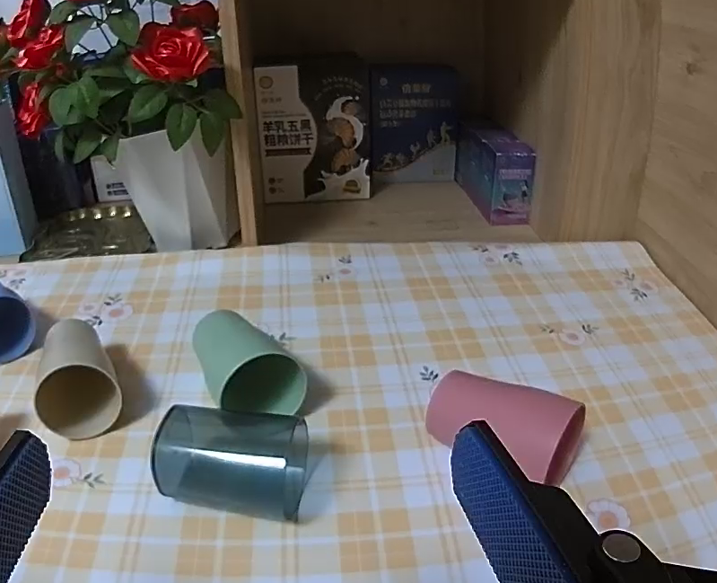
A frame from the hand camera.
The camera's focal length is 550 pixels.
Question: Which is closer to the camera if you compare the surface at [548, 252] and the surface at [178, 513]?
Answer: the surface at [178, 513]

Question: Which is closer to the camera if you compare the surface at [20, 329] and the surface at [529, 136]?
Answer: the surface at [20, 329]

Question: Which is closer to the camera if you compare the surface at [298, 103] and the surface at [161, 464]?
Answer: the surface at [161, 464]

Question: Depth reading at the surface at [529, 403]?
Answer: 35.5 cm

